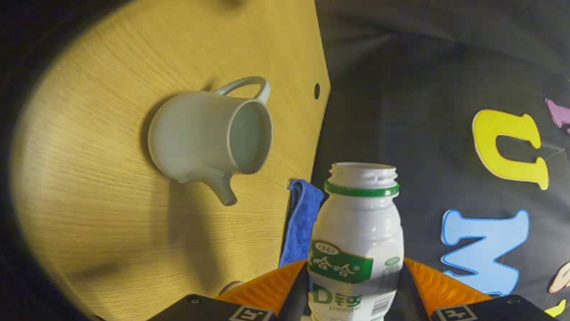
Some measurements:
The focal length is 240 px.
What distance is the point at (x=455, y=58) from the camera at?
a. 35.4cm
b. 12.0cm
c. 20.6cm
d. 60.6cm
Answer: d. 60.6cm
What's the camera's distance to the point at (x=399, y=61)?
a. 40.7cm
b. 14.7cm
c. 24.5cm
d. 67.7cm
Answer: d. 67.7cm
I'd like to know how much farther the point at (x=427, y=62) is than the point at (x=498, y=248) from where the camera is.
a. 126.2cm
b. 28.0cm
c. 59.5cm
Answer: b. 28.0cm
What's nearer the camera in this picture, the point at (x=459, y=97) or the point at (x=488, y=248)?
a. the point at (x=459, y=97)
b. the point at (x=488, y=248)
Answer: b. the point at (x=488, y=248)
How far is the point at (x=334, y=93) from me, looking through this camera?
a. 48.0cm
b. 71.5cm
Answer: b. 71.5cm
